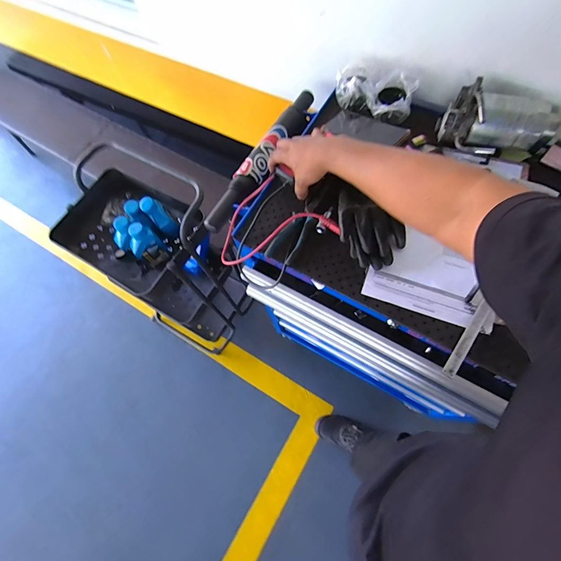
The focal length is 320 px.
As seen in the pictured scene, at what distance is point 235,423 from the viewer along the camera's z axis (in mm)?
1374

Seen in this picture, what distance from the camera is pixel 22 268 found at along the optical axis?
168.0 centimetres

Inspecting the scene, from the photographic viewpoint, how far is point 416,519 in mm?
382

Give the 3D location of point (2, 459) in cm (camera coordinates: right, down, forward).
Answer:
(-115.6, 74.4, 134.6)

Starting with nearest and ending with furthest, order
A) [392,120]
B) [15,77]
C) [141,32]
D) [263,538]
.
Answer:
[392,120] < [141,32] < [263,538] < [15,77]

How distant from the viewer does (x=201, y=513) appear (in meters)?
1.279

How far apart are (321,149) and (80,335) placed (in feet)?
5.094

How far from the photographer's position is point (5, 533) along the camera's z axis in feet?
4.001

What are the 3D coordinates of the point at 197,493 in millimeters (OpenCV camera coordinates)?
(-333, 857, 1302)

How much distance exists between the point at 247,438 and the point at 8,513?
0.948 metres

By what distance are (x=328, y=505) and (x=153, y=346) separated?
989 mm

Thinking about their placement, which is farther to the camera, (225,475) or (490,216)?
(225,475)

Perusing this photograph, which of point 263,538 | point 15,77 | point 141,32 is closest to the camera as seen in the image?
point 141,32

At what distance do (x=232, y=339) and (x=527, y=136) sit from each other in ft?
3.941

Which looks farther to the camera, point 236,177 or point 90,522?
point 90,522

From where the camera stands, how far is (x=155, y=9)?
0.931 m

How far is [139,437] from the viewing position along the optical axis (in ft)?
4.562

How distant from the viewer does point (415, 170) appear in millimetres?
387

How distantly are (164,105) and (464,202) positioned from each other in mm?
1259

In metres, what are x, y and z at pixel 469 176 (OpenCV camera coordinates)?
(0.196, -0.107, 0.336)

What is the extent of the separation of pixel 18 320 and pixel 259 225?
159.2 cm

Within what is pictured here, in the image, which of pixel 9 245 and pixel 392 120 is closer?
pixel 392 120

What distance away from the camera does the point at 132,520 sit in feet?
4.111
